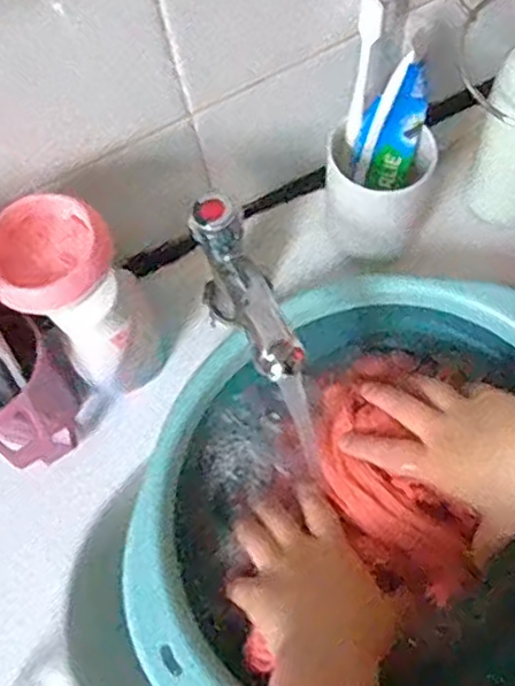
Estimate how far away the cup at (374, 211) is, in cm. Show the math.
Edges: (342, 124), (343, 252)
Actual size: about 8.8 cm
Size in the image = sqrt((343 - 342)^2 + (252 - 124)^2) = 128 px
Focal length: about 720 px
Depth = focal length * actual size / size in the image = 720 * 8.8 / 128 = 49.5 cm
